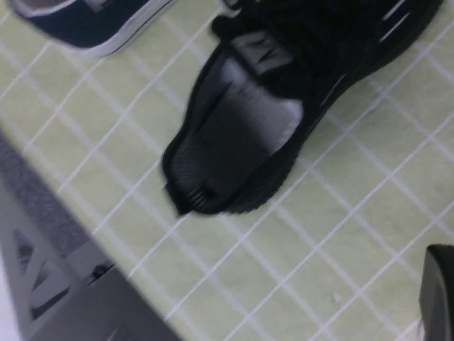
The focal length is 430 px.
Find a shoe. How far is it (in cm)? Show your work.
Location: (301, 46)
Opposite edges: (215, 19), (322, 117)
Apparent size = sqrt((322 - 215)^2 + (117 - 19)^2) = 145 px
Actual size: about 8.6 cm
Distance from the camera = focal length * actual size / apparent size = 430 * 8.6 / 145 = 25.5 cm
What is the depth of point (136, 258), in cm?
37.2
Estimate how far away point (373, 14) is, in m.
0.270
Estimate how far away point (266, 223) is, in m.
0.352
